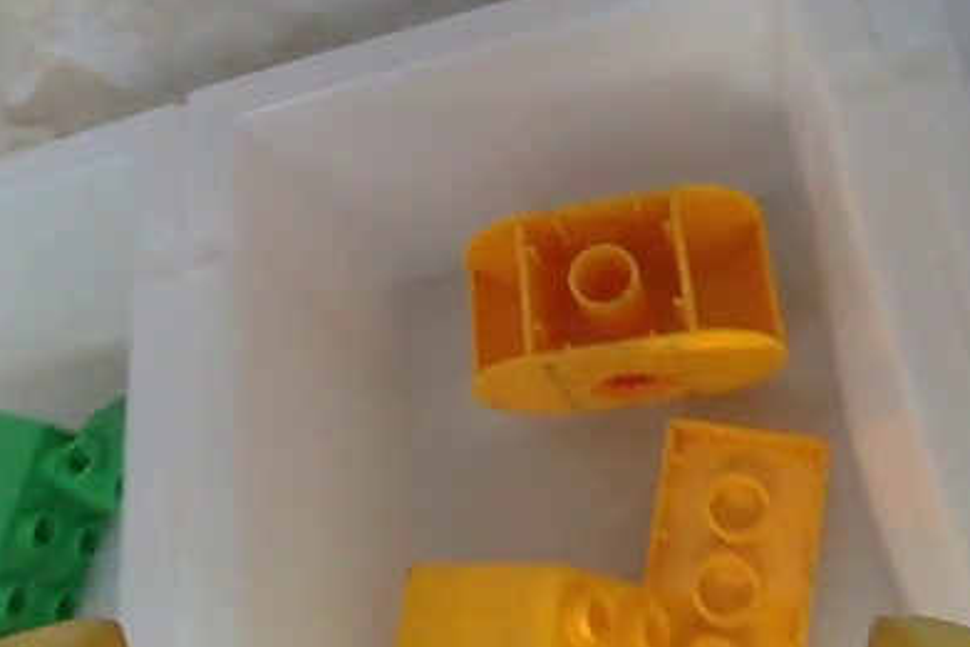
Input: Approaching the yellow lego near (636, 301) to sweep it apart from the green lego near (35, 499): come at it from the right or left, in camera terms?
Output: left
Input: If the arm on the image's right takes whichever of the two is further right, which does it take, the yellow lego near (636, 301) or the green lego near (35, 499)?
Output: the yellow lego
